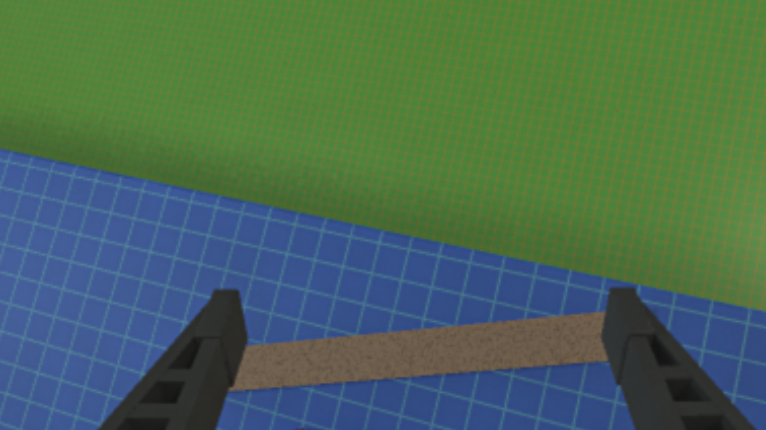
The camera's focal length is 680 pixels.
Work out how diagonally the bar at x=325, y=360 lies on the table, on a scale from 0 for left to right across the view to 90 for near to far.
~4 deg.

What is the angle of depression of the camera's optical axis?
~70 deg.

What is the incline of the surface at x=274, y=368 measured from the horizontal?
~0 deg.

